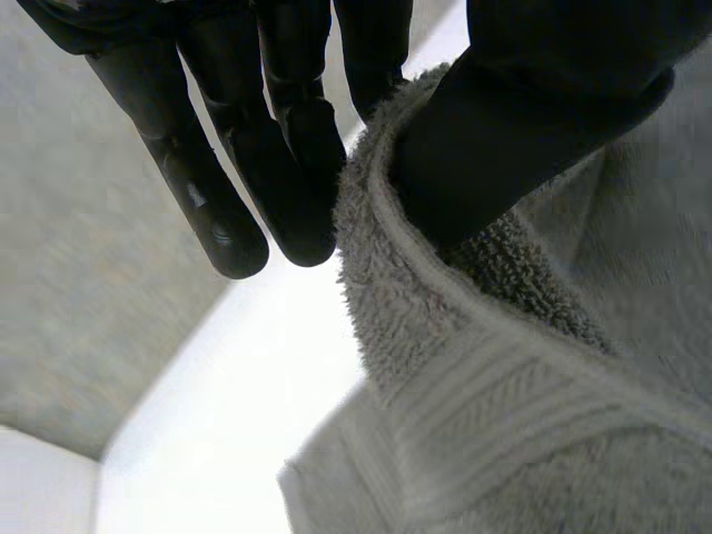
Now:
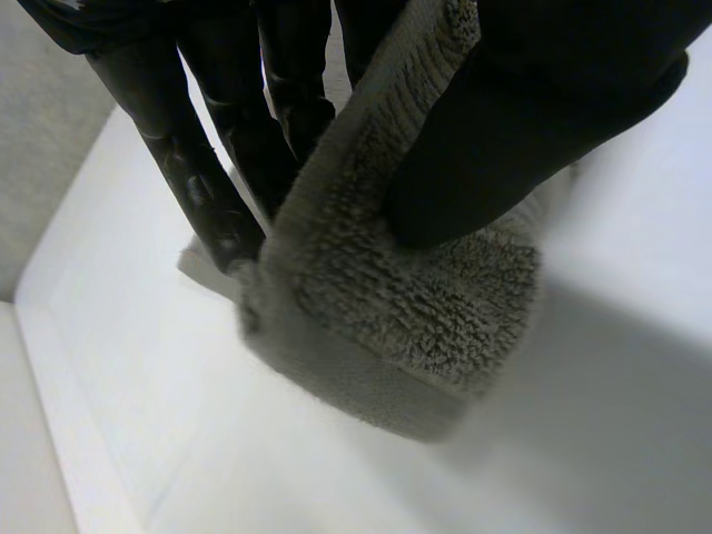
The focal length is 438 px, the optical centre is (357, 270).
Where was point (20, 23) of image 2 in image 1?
[172, 220]
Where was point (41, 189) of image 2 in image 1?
[153, 355]
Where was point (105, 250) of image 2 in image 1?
[190, 435]
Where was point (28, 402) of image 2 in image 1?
out of view
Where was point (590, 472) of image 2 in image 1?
out of view
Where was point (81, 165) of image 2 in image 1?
[191, 334]
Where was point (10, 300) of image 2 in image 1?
[97, 459]
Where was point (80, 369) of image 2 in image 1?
out of view
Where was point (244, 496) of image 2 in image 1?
out of view
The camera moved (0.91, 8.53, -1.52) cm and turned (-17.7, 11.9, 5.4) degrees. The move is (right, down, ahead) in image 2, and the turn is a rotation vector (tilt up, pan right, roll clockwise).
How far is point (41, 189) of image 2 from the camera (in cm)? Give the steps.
In image 1: (153, 355)
Lens distortion: small
Without the rotation = (153, 355) rotated by (17.7, -11.9, -5.4) degrees = (38, 246)
Shift in y = 246 - 189 = 57 px
Pixels from centre = 246 - 270 = -24 px
Depth = (focal length × move down - pixels from centre × move ahead) / shift = (438 × 8.53 - (-24) × (-1.52)) / 57 = (3736.14 - 36.48) / 57 = 3699.66 / 57 = 64.9 cm
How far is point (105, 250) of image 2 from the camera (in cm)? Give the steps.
In image 1: (190, 435)
Lens distortion: small
Without the rotation = (190, 435) rotated by (17.7, -11.9, -5.4) degrees = (103, 321)
Shift in y = 321 - 250 = 71 px
Pixels from centre = 321 - 270 = 51 px
Depth = (focal length × move down - pixels from centre × move ahead) / shift = (438 × 8.53 - 51 × (-1.52)) / 71 = (3736.14 - (-77.52)) / 71 = 3813.66 / 71 = 53.7 cm
